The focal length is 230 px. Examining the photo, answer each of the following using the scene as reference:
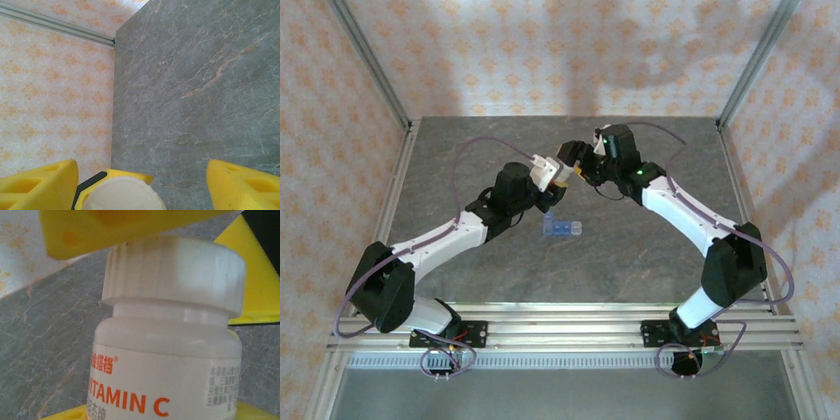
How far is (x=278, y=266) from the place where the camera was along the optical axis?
10.2 cm

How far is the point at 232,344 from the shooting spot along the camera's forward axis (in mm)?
59

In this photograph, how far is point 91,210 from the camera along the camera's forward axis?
43 millimetres

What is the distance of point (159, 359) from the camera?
0.053 metres

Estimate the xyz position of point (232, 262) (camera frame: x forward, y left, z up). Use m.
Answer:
(0.062, -0.025, 0.014)

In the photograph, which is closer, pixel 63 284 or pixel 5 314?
pixel 5 314

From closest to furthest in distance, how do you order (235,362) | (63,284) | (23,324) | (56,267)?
(235,362) → (23,324) → (63,284) → (56,267)

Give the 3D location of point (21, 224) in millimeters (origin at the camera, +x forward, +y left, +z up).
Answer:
(435, 217, 165)

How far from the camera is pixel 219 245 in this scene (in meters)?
0.060

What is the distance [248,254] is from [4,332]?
419mm

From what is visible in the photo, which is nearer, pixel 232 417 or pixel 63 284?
pixel 232 417

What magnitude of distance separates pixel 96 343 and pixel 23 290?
0.476m

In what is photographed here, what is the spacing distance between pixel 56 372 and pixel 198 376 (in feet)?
1.071

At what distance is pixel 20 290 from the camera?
0.482 m

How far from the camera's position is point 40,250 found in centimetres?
48.1

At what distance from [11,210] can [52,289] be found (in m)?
0.149

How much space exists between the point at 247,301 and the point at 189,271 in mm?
59

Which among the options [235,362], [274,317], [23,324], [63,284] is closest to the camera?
[235,362]

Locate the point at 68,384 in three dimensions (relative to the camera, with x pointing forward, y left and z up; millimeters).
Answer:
(325, 102, -99)

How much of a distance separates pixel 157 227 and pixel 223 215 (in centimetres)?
67.6

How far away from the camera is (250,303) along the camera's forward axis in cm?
10.2

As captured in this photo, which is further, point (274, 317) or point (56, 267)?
point (56, 267)

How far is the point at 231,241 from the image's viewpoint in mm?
114
